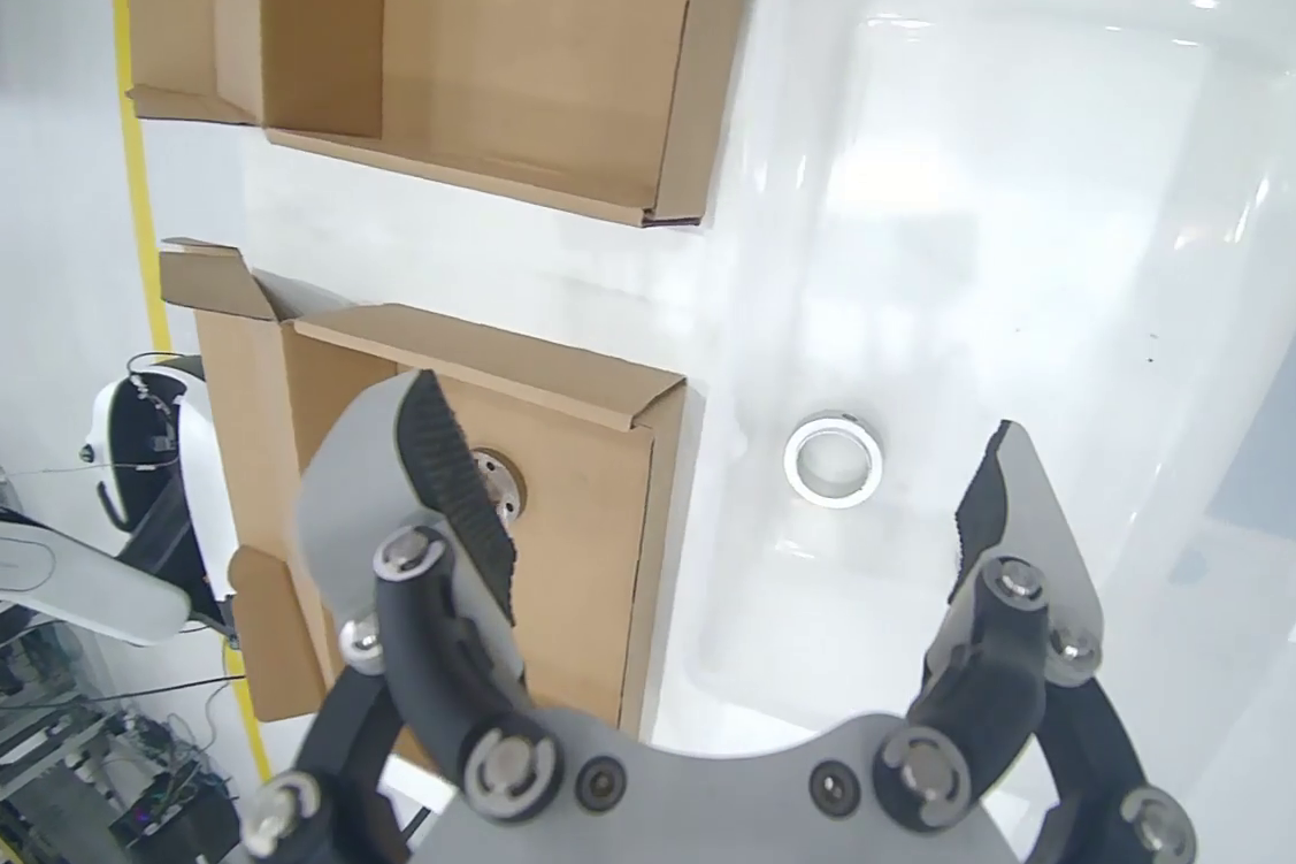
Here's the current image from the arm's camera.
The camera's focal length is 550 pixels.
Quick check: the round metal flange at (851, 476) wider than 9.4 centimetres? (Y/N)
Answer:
N
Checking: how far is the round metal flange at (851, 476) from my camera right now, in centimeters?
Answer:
29.0
